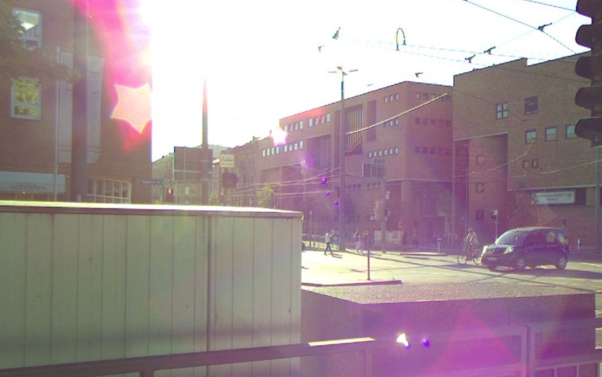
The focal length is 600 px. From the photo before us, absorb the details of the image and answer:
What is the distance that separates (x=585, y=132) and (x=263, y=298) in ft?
29.6

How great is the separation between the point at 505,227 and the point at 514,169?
6721 mm

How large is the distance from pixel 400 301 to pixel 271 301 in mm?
2739

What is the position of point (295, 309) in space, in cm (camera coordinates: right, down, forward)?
(-8, 222, 1131)

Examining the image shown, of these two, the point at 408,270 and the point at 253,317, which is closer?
the point at 253,317

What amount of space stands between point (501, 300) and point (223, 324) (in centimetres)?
654

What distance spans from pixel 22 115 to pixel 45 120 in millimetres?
856

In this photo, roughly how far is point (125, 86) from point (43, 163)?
4800 millimetres

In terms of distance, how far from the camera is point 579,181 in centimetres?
6156

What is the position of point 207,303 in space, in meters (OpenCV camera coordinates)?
(-1.90, 2.25, 12.31)

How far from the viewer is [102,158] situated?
27.6 m

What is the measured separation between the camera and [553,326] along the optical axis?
9.34m

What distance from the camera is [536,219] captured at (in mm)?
65583

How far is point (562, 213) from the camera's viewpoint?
5675 centimetres

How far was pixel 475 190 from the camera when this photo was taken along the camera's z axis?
239 ft

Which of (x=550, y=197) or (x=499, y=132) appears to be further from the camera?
(x=499, y=132)

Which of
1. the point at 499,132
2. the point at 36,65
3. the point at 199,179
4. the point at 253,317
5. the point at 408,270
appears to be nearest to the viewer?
the point at 253,317

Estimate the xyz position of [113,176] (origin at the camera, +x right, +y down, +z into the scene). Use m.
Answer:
(-8.91, -0.52, 29.63)

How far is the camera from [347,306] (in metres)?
11.7

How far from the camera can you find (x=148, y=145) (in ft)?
93.6

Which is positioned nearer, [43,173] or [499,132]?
[43,173]

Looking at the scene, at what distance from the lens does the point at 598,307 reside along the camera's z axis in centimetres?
1141

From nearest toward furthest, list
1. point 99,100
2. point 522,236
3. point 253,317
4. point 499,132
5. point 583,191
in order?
1. point 253,317
2. point 522,236
3. point 99,100
4. point 583,191
5. point 499,132
